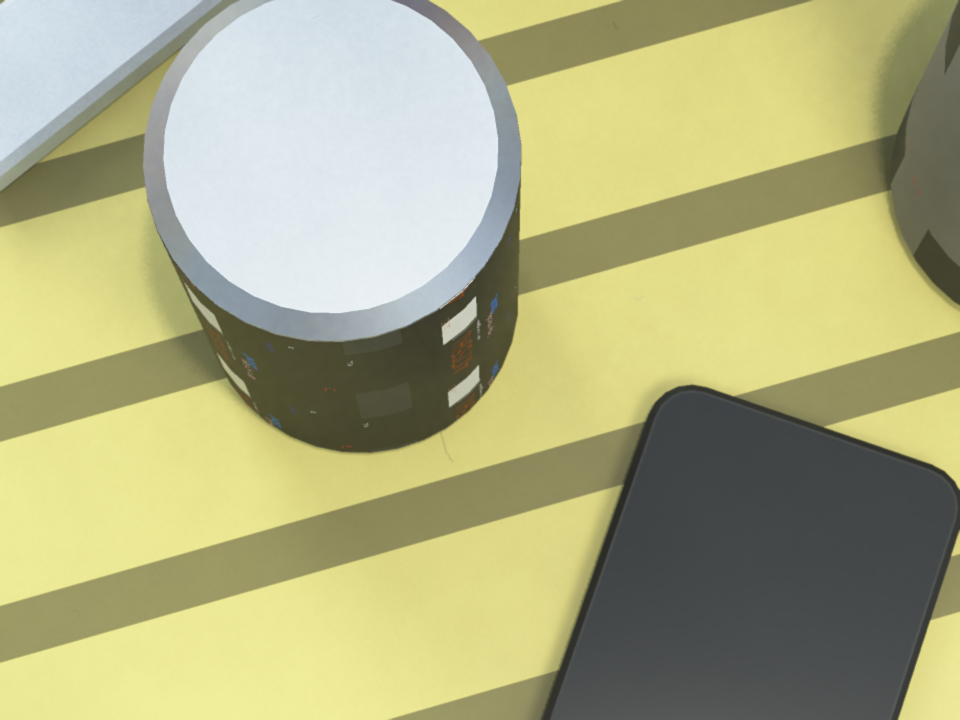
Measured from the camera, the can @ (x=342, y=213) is 513 mm away.
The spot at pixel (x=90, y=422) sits 630 mm from the camera.
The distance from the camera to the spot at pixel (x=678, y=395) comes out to 622 mm.
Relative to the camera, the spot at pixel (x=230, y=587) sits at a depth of 623 mm.
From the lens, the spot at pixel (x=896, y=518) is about 616 mm away.
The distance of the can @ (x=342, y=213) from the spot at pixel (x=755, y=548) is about 145 mm.
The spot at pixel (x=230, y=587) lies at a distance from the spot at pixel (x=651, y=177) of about 125 mm.
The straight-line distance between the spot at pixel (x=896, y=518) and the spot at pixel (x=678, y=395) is 52 mm.
